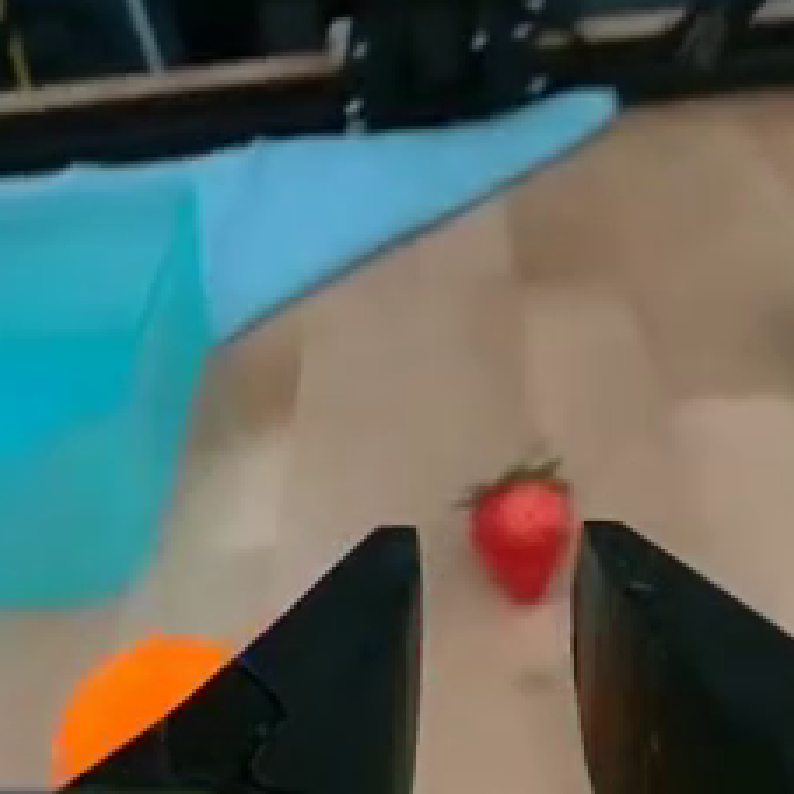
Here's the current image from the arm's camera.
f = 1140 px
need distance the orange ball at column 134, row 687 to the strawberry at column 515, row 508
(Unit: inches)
4.8 inches

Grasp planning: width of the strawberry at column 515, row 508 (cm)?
3.1 centimetres

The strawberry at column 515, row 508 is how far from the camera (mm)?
335 millimetres

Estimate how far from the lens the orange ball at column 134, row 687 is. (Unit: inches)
10.9 inches

